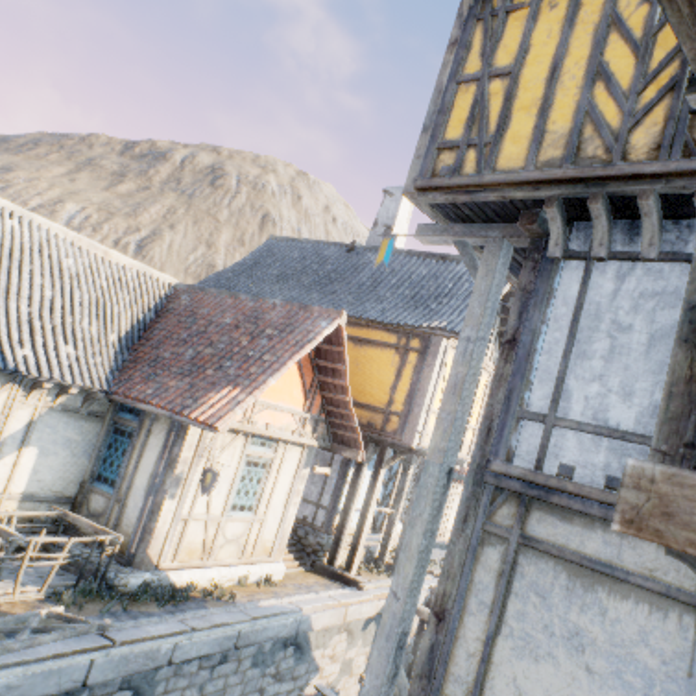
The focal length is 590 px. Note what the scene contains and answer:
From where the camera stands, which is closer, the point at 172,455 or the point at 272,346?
the point at 172,455

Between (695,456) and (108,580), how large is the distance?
432 inches

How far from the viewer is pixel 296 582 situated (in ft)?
48.6

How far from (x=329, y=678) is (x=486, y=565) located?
997cm

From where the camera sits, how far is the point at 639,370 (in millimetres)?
5236

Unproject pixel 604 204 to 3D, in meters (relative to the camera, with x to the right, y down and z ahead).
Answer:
(2.56, -1.44, 5.58)

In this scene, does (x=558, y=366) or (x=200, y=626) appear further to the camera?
(x=200, y=626)

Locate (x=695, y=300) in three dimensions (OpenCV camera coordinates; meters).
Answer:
(1.86, -0.26, 2.91)

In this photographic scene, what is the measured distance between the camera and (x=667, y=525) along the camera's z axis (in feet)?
4.36

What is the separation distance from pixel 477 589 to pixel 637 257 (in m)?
3.70

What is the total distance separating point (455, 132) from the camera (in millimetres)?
7040

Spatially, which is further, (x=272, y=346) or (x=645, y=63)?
(x=272, y=346)

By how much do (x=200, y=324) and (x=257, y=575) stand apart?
5.96m

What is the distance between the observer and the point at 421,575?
6.64 metres

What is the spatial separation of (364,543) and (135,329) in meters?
8.69

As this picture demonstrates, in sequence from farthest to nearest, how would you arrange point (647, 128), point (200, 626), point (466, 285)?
point (466, 285), point (200, 626), point (647, 128)

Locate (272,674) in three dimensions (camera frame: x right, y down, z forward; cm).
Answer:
(-144, 657, 1211)

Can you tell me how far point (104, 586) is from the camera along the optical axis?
1115 cm

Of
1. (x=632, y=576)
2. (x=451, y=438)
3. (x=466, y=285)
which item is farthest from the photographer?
(x=466, y=285)

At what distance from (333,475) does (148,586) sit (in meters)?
6.43

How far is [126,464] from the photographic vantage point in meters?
12.5

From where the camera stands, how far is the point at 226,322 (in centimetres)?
1419

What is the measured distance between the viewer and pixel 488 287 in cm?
698
